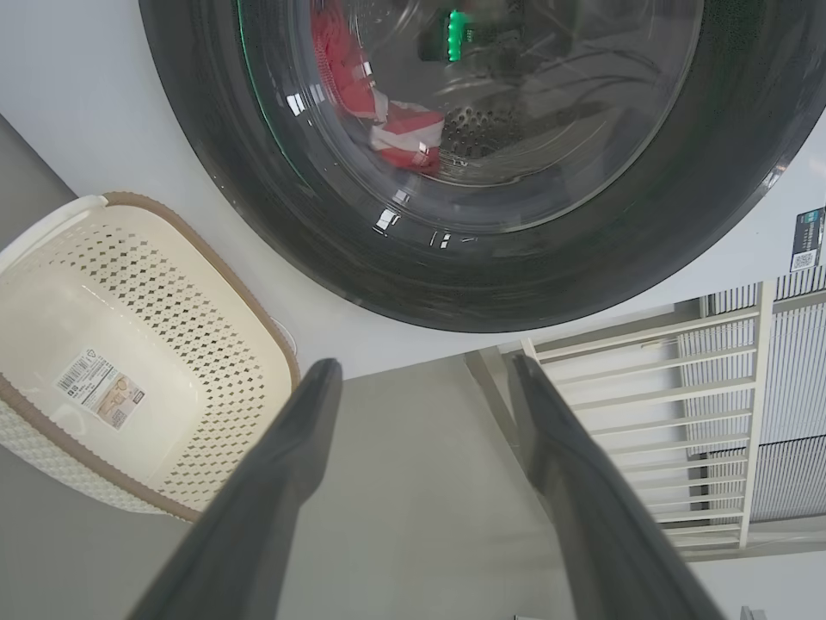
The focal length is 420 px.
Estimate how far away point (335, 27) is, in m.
0.374
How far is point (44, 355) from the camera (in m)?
0.405
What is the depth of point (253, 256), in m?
0.472
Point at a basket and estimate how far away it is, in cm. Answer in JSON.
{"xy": [115, 362], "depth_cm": 46.7}
